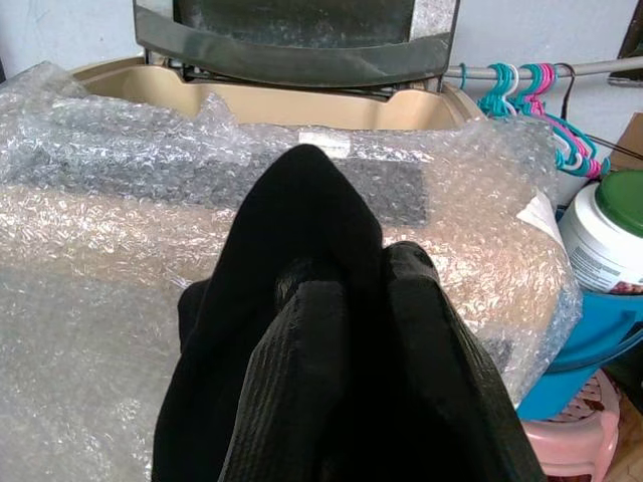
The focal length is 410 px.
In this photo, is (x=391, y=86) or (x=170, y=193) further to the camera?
(x=391, y=86)

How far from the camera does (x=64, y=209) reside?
0.887ft

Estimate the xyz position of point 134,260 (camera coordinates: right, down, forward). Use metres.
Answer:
(-0.123, 0.019, 0.267)

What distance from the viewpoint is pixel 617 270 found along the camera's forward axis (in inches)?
19.29

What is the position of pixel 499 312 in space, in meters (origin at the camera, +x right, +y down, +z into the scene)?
(0.116, 0.052, 0.260)

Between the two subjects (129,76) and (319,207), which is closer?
(319,207)

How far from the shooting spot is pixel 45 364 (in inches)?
11.70

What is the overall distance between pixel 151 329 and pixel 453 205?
225 mm

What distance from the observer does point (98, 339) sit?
0.285 metres

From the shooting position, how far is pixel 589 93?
0.699 m

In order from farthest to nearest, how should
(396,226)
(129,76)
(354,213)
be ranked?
1. (129,76)
2. (396,226)
3. (354,213)

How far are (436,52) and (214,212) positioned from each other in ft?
1.369

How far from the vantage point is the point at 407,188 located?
0.282 meters

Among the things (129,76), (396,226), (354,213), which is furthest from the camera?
(129,76)

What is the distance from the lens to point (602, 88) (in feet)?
2.299

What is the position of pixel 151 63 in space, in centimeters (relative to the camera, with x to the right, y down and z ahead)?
(-24.0, -24.0, 57.5)

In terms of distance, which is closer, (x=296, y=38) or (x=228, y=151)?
(x=228, y=151)

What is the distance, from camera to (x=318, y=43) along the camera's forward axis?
0.555 metres

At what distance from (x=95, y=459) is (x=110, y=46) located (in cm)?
68.3

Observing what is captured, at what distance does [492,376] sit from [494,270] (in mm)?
215

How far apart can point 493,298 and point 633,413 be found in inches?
27.47

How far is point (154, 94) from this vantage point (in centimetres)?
57.5

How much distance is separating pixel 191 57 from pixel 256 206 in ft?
1.781
